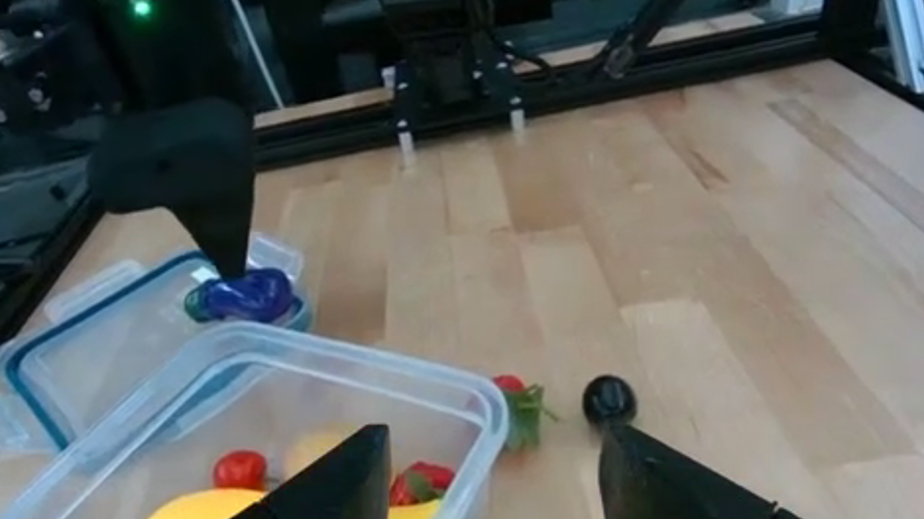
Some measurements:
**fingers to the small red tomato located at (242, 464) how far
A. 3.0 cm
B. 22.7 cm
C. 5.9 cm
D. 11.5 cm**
B

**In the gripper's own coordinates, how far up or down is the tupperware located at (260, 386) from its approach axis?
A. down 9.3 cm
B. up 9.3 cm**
A

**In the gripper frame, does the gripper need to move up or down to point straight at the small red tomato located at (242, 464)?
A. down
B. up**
A

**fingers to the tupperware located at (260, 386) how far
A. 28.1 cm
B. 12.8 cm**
A

